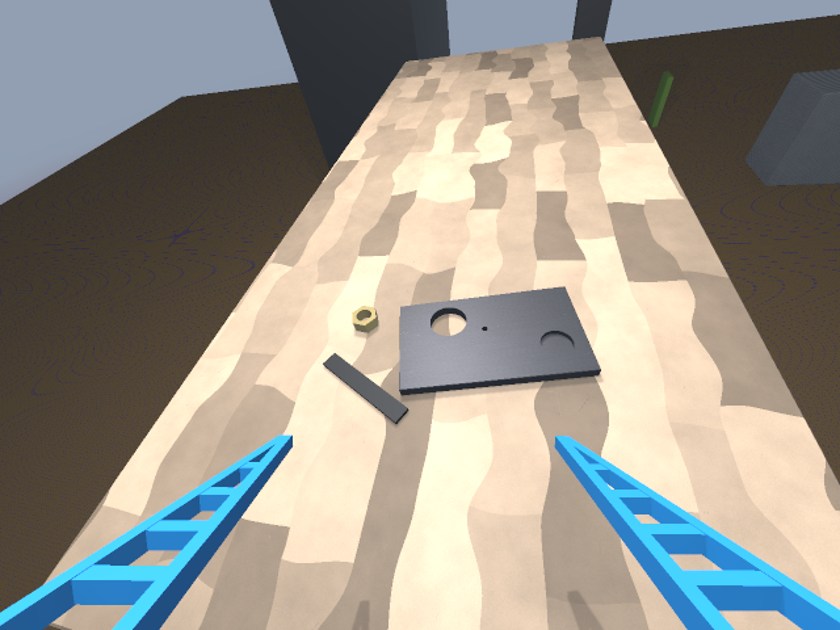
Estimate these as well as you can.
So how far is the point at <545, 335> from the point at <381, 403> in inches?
6.6

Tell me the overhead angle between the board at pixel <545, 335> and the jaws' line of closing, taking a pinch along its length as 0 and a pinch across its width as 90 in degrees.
2

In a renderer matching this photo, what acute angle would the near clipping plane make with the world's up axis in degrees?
48

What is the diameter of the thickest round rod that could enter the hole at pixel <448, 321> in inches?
1.5

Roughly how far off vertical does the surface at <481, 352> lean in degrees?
90

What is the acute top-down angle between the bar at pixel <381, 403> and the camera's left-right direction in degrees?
41

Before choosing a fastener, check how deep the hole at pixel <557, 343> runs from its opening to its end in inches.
0.2

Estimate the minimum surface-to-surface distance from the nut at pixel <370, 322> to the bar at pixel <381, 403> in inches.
1.4

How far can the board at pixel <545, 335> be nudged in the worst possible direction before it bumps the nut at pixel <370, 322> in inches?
1.0

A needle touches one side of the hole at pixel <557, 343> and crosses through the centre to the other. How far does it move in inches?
1.2

